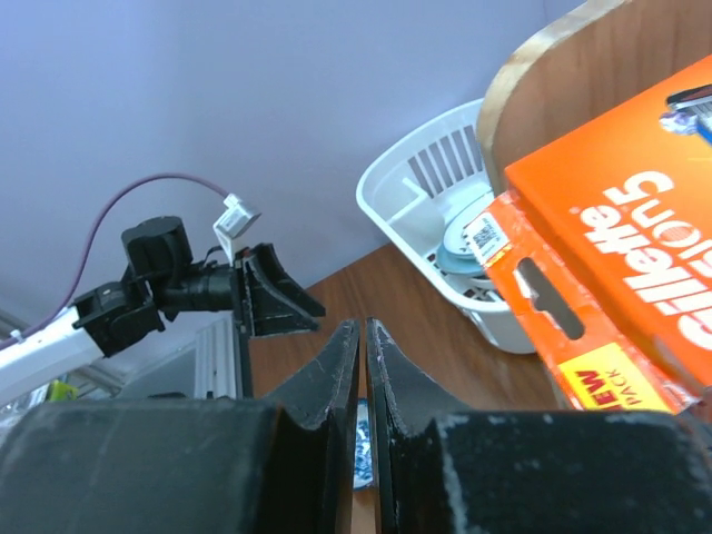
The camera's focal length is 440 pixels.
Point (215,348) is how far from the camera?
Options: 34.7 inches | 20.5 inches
34.7 inches

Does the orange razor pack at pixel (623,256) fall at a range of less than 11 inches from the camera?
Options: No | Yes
Yes

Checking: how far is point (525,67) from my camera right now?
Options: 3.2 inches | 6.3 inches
6.3 inches

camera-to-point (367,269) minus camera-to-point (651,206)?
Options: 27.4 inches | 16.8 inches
27.4 inches

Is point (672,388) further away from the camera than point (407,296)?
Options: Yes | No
No

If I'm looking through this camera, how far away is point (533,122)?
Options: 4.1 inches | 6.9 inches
6.9 inches

